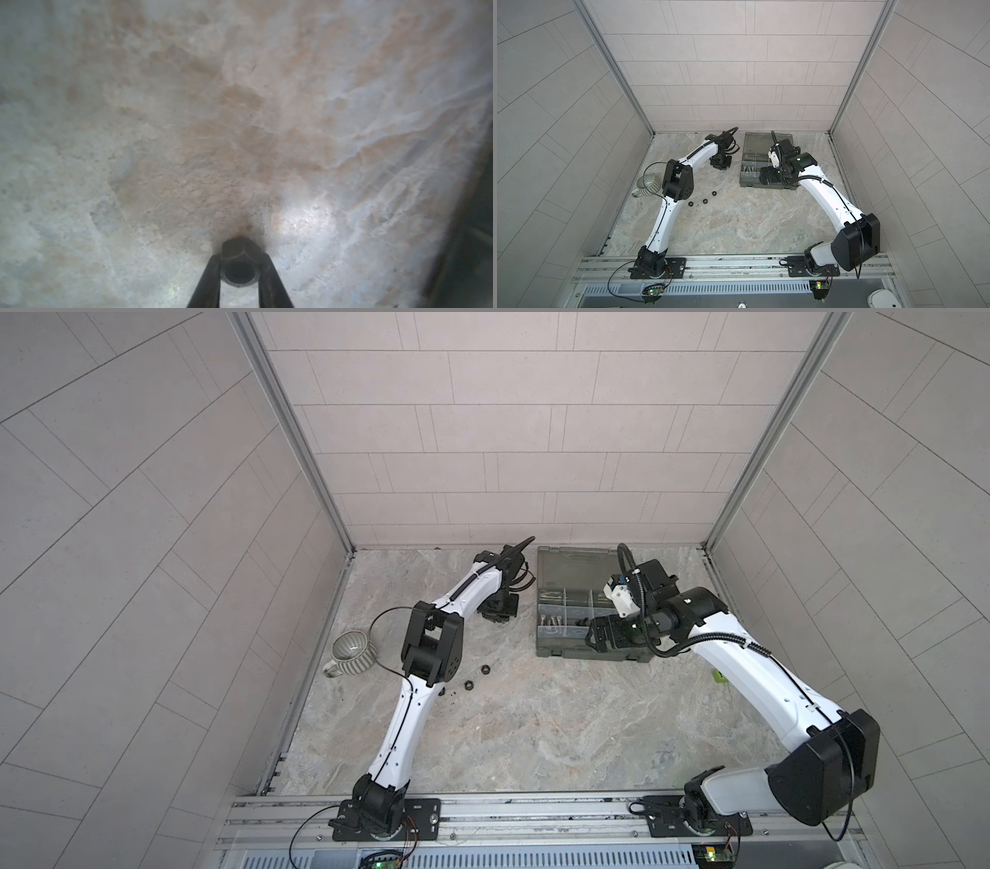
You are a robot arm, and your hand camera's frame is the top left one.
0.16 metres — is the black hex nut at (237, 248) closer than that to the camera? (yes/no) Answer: yes
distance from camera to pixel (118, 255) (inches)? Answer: Looks like 3.9 inches.
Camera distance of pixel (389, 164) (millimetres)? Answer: 78 millimetres or so.
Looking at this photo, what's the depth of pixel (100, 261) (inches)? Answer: It's 4.0 inches away.
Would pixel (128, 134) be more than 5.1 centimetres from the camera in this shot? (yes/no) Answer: yes
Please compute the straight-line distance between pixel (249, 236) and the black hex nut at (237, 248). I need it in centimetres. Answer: About 0.9 centimetres, straight-line.
